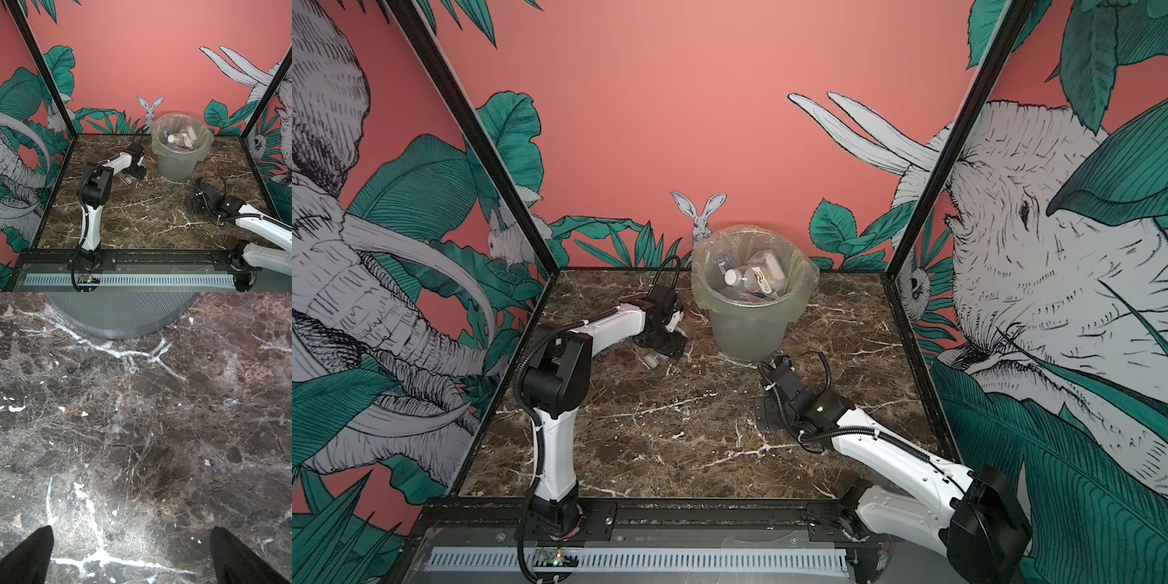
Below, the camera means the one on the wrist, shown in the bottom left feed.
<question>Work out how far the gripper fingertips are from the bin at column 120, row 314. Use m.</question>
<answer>0.20</answer>
